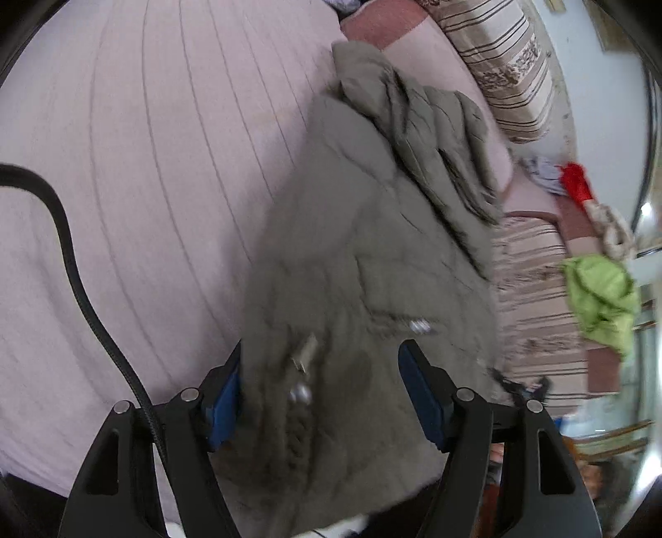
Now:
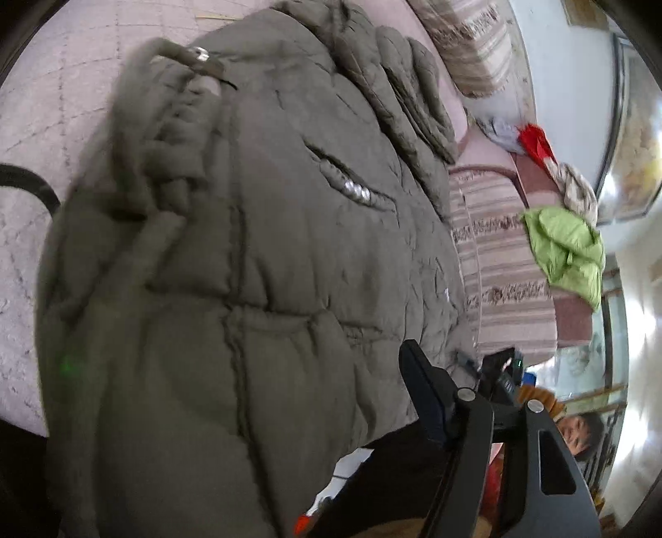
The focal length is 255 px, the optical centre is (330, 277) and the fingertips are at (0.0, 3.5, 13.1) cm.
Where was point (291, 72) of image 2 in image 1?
[366, 222]
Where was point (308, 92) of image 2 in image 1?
[380, 238]
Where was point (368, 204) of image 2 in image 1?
[423, 332]
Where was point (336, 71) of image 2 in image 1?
[397, 173]
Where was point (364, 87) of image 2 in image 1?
[424, 186]
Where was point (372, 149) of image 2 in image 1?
[429, 267]
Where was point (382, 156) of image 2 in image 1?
[437, 267]
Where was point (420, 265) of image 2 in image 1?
[461, 352]
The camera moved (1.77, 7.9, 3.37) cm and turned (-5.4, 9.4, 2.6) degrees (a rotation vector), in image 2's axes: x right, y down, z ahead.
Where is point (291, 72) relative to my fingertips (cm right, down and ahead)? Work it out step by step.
Match in image 1: (366, 222)
Lens distortion: too large to triangulate
Estimated depth ≈ 12.3 cm
Right of the camera ≈ -2.5 cm
Down from the camera ≈ -13.2 cm
From the fingertips = (right, down, depth) − fingertips = (-2.5, -13.2, 12.3) − (0.0, 3.5, 13.1) = (-2.5, -16.7, -0.8) cm
Between the fingers? no
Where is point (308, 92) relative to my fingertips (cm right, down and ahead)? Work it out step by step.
Match in image 1: (380, 238)
Lens distortion: too large to triangulate
Estimated depth ≈ 14.4 cm
Right of the camera ≈ -1.5 cm
Down from the camera ≈ -13.0 cm
From the fingertips = (right, down, depth) − fingertips = (-1.5, -13.0, 14.4) − (0.0, 3.5, 13.1) = (-1.5, -16.5, 1.3) cm
Between the fingers? no
